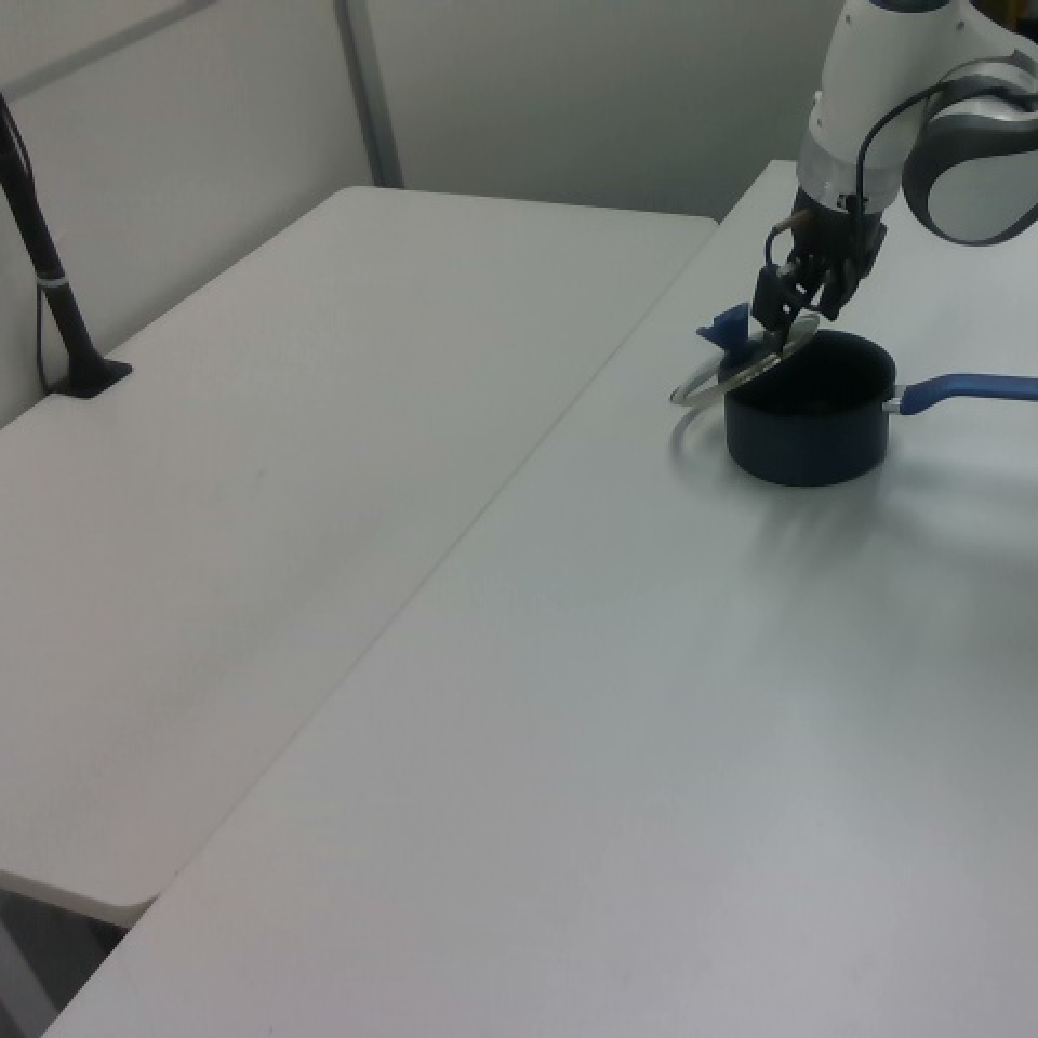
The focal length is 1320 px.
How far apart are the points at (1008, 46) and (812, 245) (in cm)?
22.5
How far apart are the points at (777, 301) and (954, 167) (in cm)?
24.6
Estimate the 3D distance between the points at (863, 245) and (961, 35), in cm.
20.3
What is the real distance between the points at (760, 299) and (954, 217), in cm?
24.7
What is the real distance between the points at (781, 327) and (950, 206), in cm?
27.6
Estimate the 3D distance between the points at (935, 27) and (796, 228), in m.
0.219
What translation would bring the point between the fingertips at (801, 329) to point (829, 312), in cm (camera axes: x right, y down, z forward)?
2.7, -1.8, 1.1
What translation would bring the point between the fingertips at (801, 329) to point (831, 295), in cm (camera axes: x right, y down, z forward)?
2.8, -3.2, -0.3
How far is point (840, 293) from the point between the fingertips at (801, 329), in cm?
4.9
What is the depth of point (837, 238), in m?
1.095
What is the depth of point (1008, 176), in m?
0.912
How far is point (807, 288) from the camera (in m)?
1.152
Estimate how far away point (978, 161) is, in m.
0.911
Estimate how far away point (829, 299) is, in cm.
123.4
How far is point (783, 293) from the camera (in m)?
1.126
